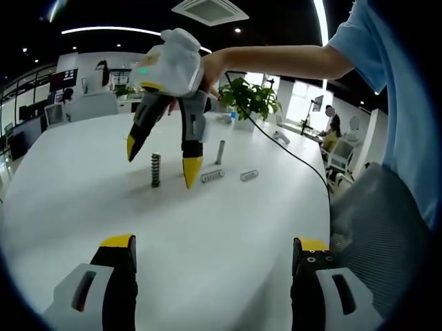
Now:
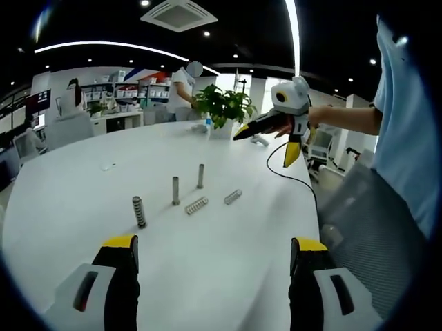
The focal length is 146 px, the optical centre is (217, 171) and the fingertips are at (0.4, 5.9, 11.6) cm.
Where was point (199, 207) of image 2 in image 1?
[215, 177]
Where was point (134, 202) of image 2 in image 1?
[153, 157]
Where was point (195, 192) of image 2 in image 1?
[213, 166]
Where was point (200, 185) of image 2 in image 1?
[218, 162]
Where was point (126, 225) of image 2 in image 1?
[139, 186]
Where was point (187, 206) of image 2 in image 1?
[203, 174]
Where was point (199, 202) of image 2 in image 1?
[215, 173]
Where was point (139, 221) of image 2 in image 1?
[154, 178]
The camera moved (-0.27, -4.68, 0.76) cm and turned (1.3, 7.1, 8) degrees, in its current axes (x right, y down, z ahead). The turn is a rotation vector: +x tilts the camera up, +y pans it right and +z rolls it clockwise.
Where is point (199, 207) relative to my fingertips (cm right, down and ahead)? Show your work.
Same point in image 1: (215, 177)
Lens distortion: small
Without the rotation = (215, 177) rotated by (-1.3, -7.1, -8) degrees = (198, 182)
Parallax in y = 182 - 207 = -25 px
Pixels from centre = 182 - 171 = 11 px
Depth = (focal length × move down - pixels from centre × move ahead) / parallax = (146 × (-4.68) - 11 × 0.76) / (-25) = (-683.28 - 8.36) / (-25) = -691.64 / (-25) = 27.7 cm
Right of the camera = (x - centre x) × depth / focal length = (199 - 217) × 27.7 / 146 = -3.4 cm
Down from the camera = (y - centre y) × depth / focal length = (207 - 171) × 27.7 / 146 = 6.8 cm
Offset = (right, down, depth) - fingertips = (-3.4, 6.8, 27.7) - (0.4, 5.9, 11.6) = (-3.8, 0.9, 16.1) cm
Would closing now pinch that exact spot? no
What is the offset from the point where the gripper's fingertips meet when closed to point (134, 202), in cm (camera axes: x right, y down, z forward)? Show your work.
Same point in image 1: (153, 157)
Lens distortion: too large to triangulate
Depth ≈ 18.4 cm
Right of the camera ≈ -12.1 cm
Down from the camera ≈ 4.4 cm
Offset = (right, down, depth) - fingertips = (-12.1, 4.4, 18.4) - (0.4, 5.9, 11.6) = (-12.5, -1.5, 6.8) cm
Would closing now pinch that exact spot? no
